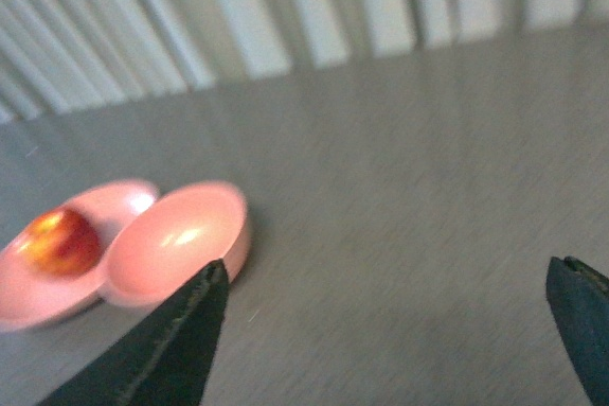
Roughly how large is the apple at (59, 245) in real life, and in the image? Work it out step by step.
Actual size: about 7.1 cm
Edges: (39, 218), (81, 274)
Apparent size = sqrt((81 - 39)^2 + (274 - 218)^2) = 70 px
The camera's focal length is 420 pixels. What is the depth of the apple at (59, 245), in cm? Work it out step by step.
Depth = focal length * actual size / apparent size = 420 * 7.1 / 70 = 42.6 cm
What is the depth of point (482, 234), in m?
0.360
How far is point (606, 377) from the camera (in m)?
0.082
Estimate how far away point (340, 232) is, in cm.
40.7
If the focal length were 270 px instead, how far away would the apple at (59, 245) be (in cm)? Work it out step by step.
Depth = focal length * actual size / apparent size = 270 * 7.1 / 70 = 27.4 cm
